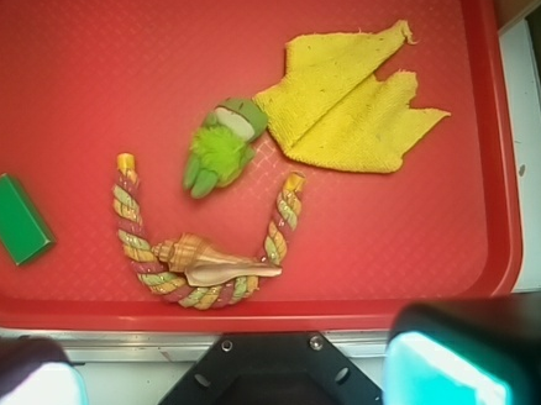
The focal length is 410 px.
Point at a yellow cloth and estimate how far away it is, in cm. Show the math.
Pixel: (350, 106)
Opposite edges: (275, 136), (414, 72)
Apparent size = sqrt((414 - 275)^2 + (136 - 72)^2) = 153 px
True size ≈ 11.1 cm
Distance from the camera = focal length * true size / apparent size = 410 * 11.1 / 153 = 29.7 cm
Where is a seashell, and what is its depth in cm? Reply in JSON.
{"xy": [214, 259], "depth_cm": 26.5}
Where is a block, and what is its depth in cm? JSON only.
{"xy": [14, 217], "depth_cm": 27.8}
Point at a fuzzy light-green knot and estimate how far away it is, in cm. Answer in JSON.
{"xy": [221, 150], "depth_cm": 26.3}
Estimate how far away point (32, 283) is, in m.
0.285
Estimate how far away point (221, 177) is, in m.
0.266
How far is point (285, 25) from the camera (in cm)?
30.8
